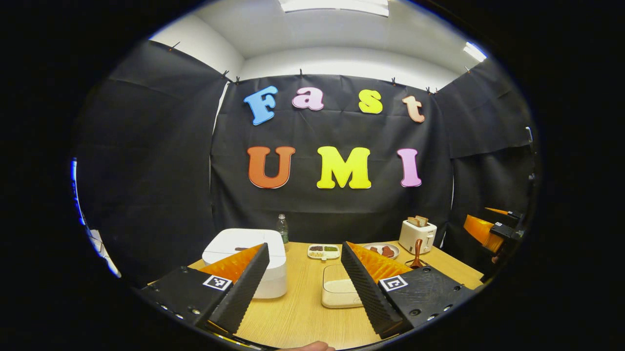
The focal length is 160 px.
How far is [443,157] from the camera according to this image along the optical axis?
81.2 cm

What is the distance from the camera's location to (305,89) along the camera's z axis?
97.0cm

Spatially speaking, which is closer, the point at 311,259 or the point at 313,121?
the point at 311,259

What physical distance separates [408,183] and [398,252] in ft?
1.74

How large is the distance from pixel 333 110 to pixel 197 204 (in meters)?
1.13

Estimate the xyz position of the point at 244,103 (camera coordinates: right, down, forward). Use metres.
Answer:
(-0.513, -0.643, 0.980)

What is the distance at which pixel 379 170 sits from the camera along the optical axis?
36.88 inches

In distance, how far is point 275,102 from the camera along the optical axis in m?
0.98

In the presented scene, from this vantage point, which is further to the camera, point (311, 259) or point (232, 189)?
point (232, 189)

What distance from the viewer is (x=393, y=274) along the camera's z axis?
0.07 meters

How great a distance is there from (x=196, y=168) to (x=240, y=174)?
30.8 cm

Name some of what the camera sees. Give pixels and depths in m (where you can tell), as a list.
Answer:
- wooden table (298, 312)
- white toaster (417, 234): 0.555 m
- spoon (416, 261)
- plastic bottle (282, 228): 0.695 m
- divided dish (323, 251): 0.694 m
- white rice cooker (273, 263)

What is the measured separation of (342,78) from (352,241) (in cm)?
134.3

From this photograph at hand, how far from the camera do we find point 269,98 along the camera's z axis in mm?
971

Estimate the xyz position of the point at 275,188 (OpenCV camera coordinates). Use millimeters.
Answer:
(-229, 73, 950)

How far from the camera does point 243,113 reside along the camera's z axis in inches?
38.50

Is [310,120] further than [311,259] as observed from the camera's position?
Yes

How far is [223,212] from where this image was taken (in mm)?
937
